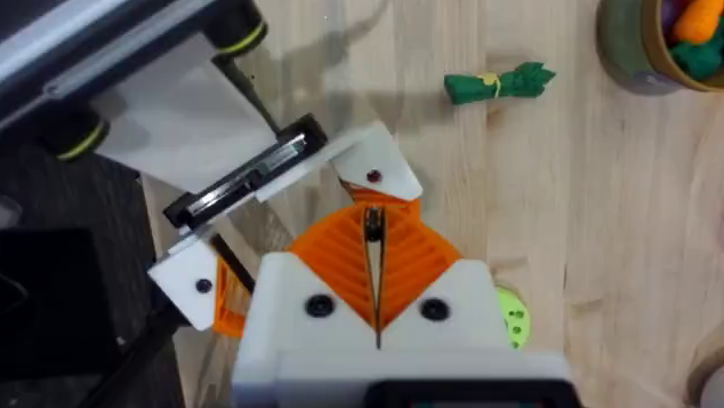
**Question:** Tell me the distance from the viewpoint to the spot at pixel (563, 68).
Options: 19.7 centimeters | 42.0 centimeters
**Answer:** 42.0 centimeters

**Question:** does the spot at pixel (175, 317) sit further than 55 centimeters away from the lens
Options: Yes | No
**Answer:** No

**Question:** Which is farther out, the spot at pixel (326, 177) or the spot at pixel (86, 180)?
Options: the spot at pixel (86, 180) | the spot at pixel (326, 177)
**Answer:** the spot at pixel (86, 180)

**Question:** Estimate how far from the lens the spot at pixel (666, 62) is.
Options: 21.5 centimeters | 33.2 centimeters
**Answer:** 33.2 centimeters

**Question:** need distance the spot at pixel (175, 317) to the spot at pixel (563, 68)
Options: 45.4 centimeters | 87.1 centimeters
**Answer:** 45.4 centimeters

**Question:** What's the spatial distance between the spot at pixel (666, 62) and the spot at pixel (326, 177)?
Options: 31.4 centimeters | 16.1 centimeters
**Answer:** 31.4 centimeters

